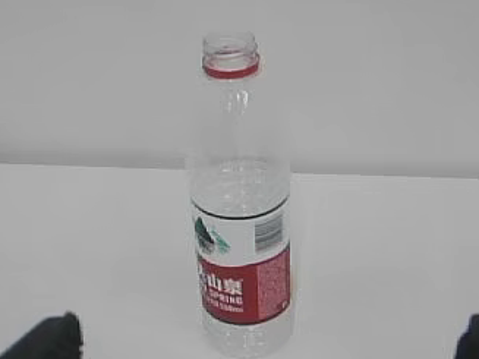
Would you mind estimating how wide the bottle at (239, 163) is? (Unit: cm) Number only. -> 5.8
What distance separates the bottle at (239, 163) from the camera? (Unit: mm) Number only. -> 407
